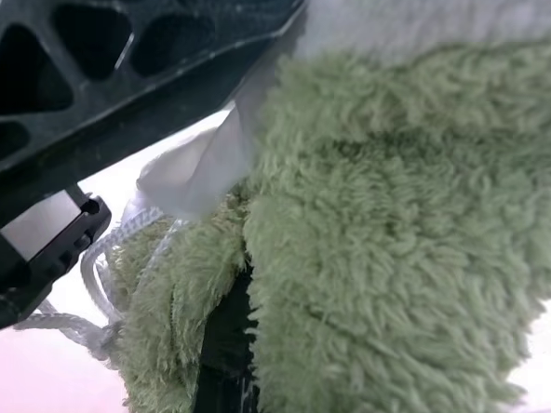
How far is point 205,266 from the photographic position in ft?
0.255

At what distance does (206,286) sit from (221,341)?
0.013 m

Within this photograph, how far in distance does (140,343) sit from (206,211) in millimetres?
37

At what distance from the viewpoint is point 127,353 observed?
89mm

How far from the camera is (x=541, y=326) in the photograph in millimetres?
113

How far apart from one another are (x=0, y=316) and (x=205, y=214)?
70 mm

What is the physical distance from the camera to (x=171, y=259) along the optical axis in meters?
0.086

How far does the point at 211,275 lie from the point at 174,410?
3.9cm

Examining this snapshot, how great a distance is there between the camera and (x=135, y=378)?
0.295 ft

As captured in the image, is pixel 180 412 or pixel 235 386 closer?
pixel 235 386

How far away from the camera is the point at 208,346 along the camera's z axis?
0.220 ft

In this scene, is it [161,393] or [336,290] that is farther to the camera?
[161,393]

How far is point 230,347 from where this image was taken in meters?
0.065

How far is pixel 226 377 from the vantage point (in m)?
0.063

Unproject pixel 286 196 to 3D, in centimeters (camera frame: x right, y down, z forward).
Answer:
(0.2, -0.2, 5.9)

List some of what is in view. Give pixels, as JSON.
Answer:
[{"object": "towel", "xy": [377, 233]}]

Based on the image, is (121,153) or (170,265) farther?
(170,265)

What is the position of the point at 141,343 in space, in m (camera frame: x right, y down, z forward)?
(-0.032, 0.033, 0.087)
